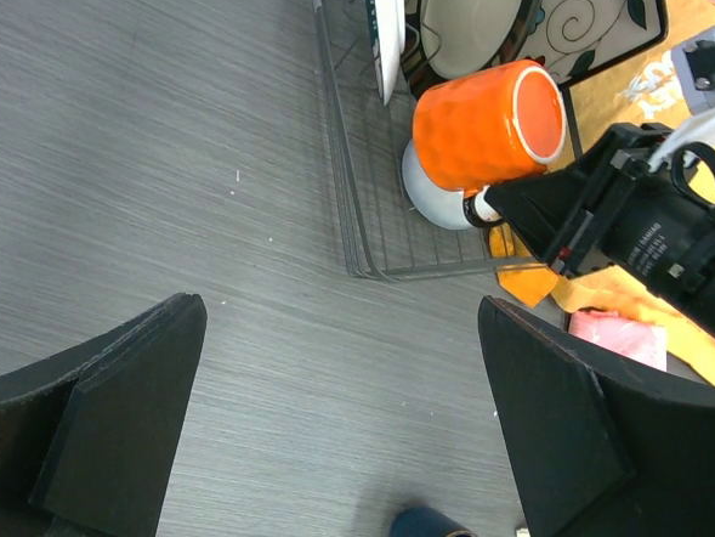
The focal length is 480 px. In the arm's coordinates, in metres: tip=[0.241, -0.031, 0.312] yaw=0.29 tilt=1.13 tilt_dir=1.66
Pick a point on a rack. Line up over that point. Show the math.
Rack: at (390, 242)
Spot straight below the gripper: (213, 336)
Error right in the image: about 0.173 m
Error up in the image: about 0.099 m
Image right, in the arm's axes = (cos(yaw), sin(yaw)) = (cos(0.29), sin(0.29)) = (0.958, 0.286)
Image up, in the arm's axes = (-sin(yaw), cos(yaw)) = (-0.286, 0.958)
Move = error right * image right + error up * image up = 0.173 * (0.958, 0.286) + 0.099 * (-0.286, 0.958) = (0.137, 0.144) m
Goal = tip + move = (0.241, -0.031) + (0.137, 0.144) = (0.378, 0.113) m
Length of the move = sqrt(0.137^2 + 0.144^2) = 0.199 m
Lined up to begin with (within 0.02 m)? 0.199 >= 0.02, so no
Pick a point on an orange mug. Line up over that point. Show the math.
Orange mug: at (489, 126)
Spot straight below the gripper: (213, 336)
Error right in the image: about 0.151 m
Error up in the image: about 0.136 m
Image right, in the arm's axes = (cos(yaw), sin(yaw)) = (cos(0.29), sin(0.29)) = (0.958, 0.286)
Image up, in the arm's axes = (-sin(yaw), cos(yaw)) = (-0.286, 0.958)
Move = error right * image right + error up * image up = 0.151 * (0.958, 0.286) + 0.136 * (-0.286, 0.958) = (0.106, 0.173) m
Goal = tip + move = (0.241, -0.031) + (0.106, 0.173) = (0.347, 0.142) m
Length of the move = sqrt(0.106^2 + 0.173^2) = 0.203 m
Lined up to begin with (within 0.02 m)? 0.203 >= 0.02, so no
